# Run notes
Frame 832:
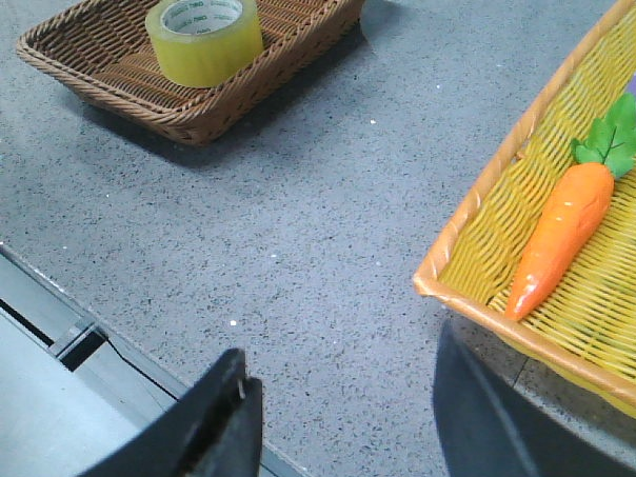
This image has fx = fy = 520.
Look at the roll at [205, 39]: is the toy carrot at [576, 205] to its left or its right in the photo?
right
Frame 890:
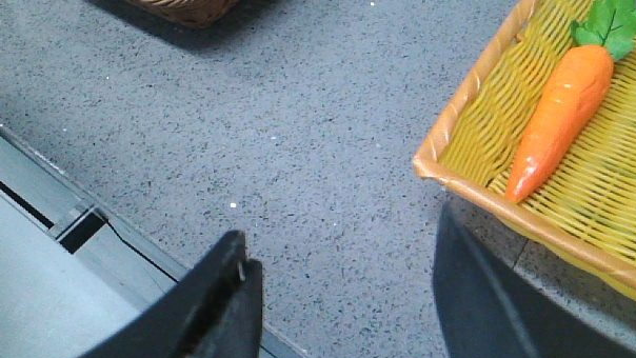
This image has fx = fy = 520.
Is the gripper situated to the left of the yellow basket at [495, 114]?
yep
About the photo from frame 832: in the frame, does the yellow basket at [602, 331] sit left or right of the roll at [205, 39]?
right
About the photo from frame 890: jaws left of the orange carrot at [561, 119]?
yep
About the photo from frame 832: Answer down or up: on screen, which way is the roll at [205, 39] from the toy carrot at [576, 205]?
up
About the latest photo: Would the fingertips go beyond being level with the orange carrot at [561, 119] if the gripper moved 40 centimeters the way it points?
yep
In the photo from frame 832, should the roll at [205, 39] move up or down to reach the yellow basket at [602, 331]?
down
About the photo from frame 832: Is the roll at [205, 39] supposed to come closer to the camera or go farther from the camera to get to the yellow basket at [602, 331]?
closer
